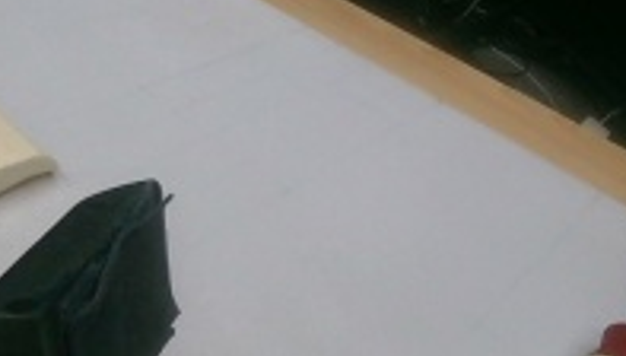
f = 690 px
In this image, the spot at pixel (598, 119) is behind the spot at pixel (424, 348) by roughly 141.7 centimetres.
By my estimate, the spot at pixel (278, 109) is 42.4 centimetres from the camera.
Between the spot at pixel (328, 319) and the spot at pixel (77, 322), the one lying at greater depth is the spot at pixel (328, 319).
